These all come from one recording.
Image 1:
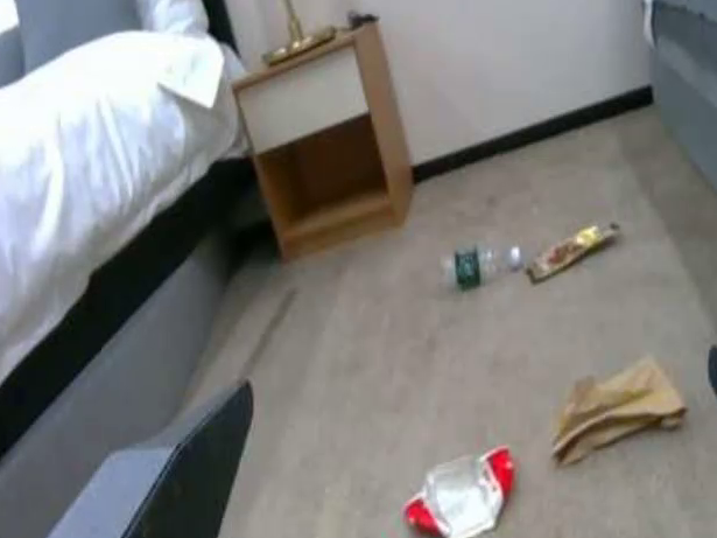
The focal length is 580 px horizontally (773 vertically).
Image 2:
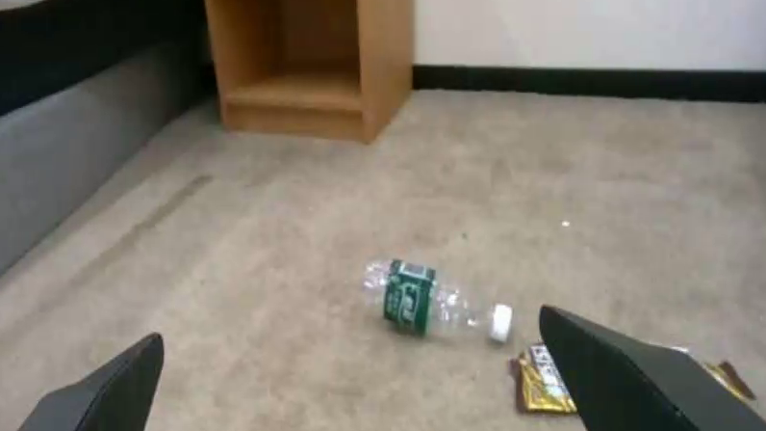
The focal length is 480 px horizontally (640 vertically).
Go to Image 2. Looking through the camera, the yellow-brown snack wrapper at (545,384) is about 50.3 centimetres away.
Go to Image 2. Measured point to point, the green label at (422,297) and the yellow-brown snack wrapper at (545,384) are 14.9 centimetres apart.
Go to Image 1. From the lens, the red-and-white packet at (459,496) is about 77.4 centimetres away.
